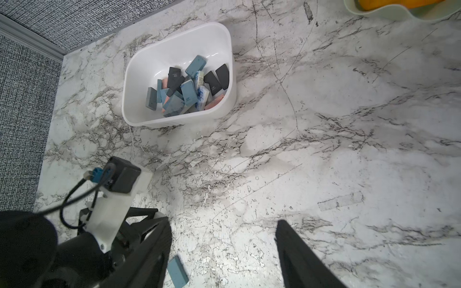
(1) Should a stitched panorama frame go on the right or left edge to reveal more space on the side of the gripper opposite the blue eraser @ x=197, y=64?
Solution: right
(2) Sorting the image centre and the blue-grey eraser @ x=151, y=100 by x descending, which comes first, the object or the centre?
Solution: the centre
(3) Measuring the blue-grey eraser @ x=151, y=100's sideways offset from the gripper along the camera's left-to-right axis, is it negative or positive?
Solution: negative
